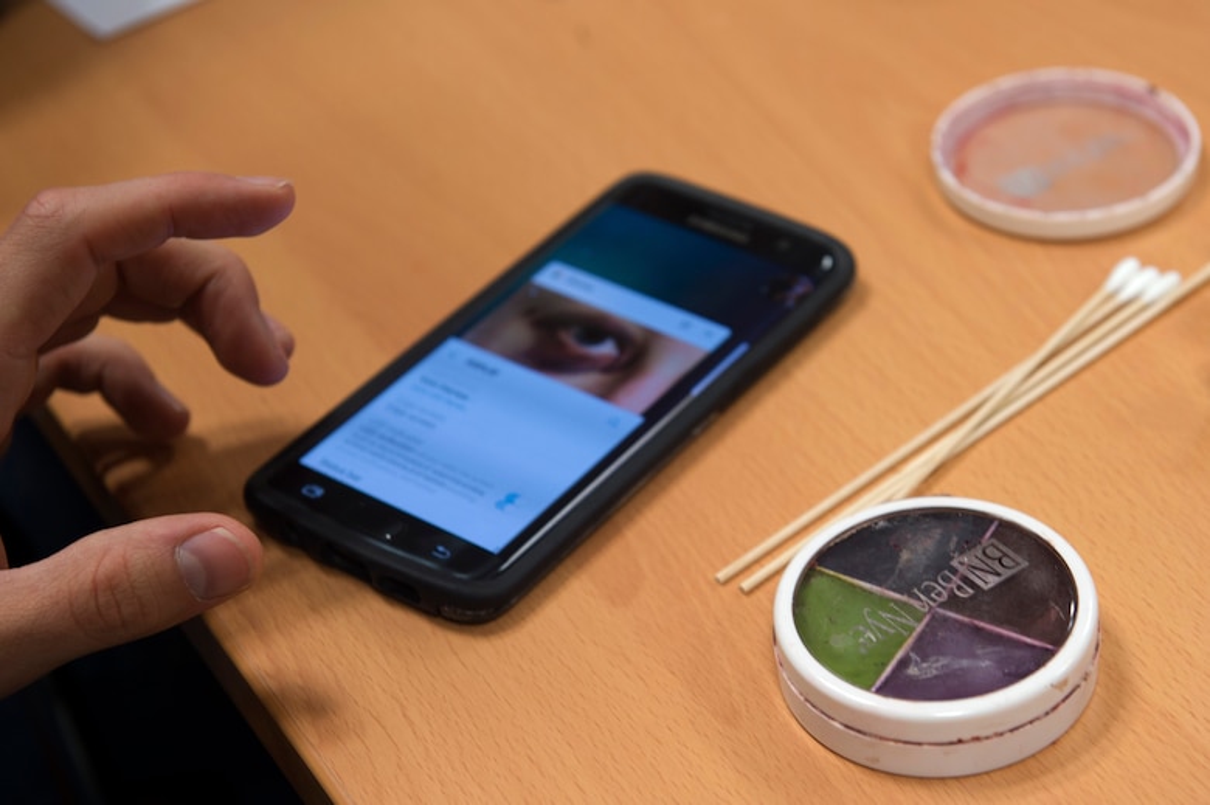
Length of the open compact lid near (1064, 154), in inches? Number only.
2.5
